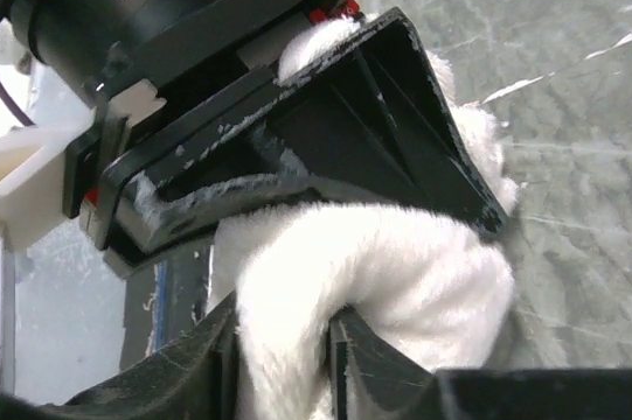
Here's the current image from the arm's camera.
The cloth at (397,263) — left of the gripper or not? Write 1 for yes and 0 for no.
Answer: 0
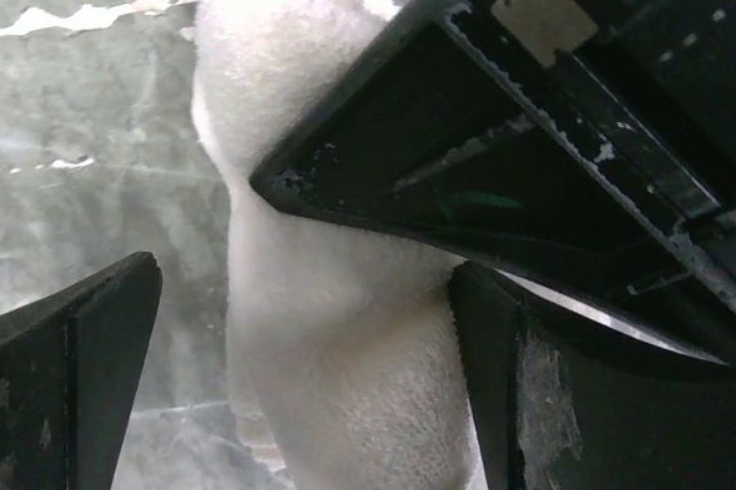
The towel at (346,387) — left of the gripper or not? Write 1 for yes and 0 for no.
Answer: 0
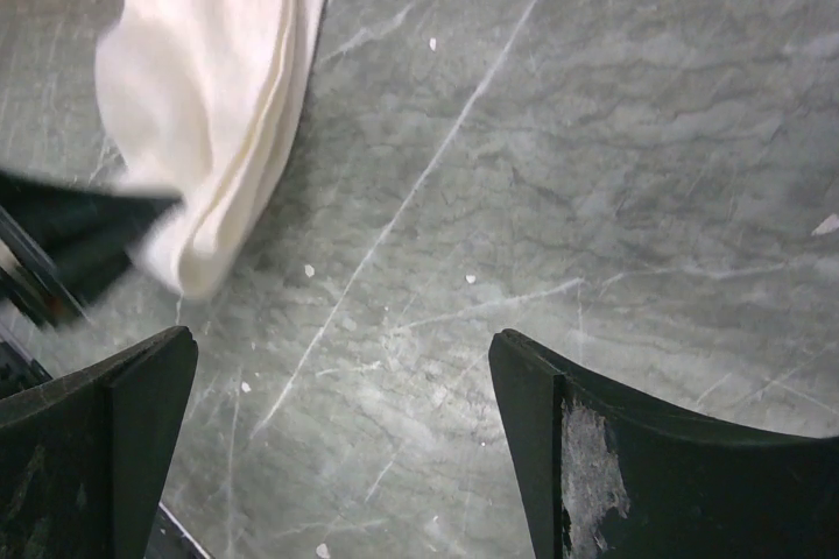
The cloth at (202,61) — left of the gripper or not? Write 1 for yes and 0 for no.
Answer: 1
